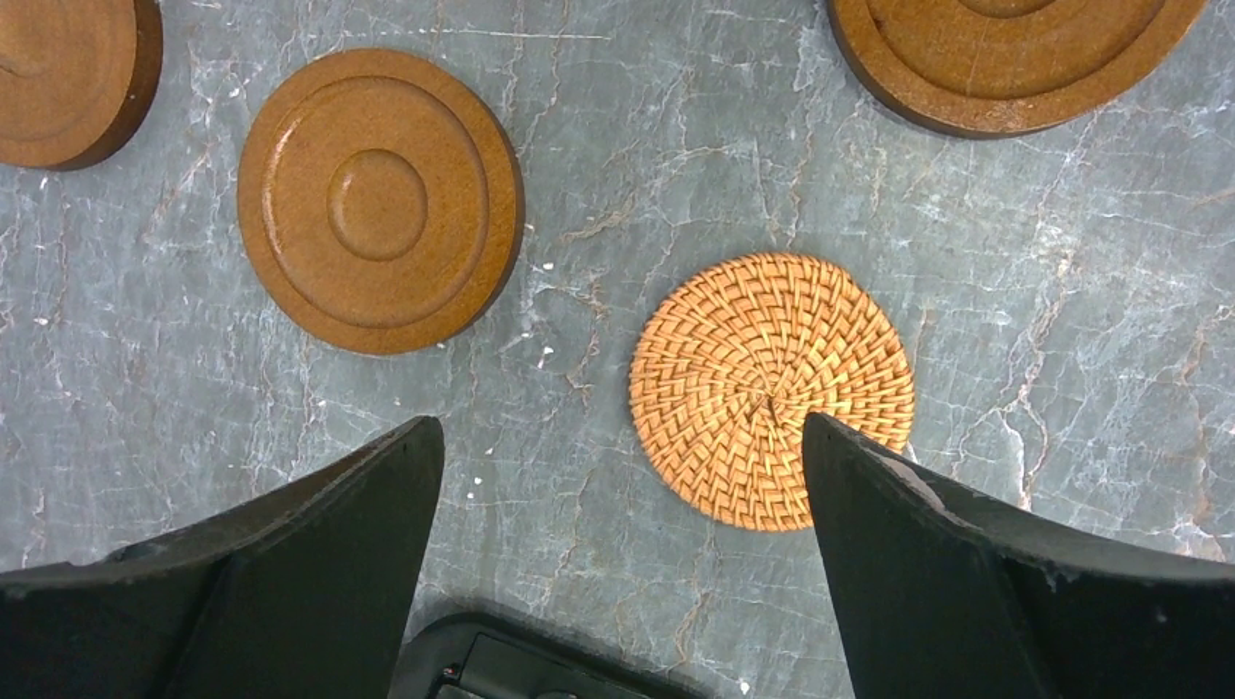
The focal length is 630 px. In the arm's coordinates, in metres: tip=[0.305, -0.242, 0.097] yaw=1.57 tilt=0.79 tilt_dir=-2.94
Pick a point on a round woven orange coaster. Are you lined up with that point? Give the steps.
Round woven orange coaster: at (772, 386)
Spot straight below the gripper: (665, 378)
Gap right in the picture ≈ 0.038 m
Gap up in the picture ≈ -0.002 m
Picture right, in the arm's axes = (cos(yaw), sin(yaw)) = (cos(1.57), sin(1.57)) = (0.001, 1.000)
Picture up, in the arm's axes = (-sin(yaw), cos(yaw)) = (-1.000, 0.001)
Move = gap right × picture right + gap up × picture up = 0.038 × (0.001, 1.000) + (-0.002) × (-1.000, 0.001) = (0.002, 0.038) m
New position = tip + move = (0.305, -0.242) + (0.002, 0.038) = (0.307, -0.204) m
Length of the move = √(0.002² + 0.038²) = 0.038 m
Lined up (within 0.02 m)? 0.038 ≥ 0.02, so no
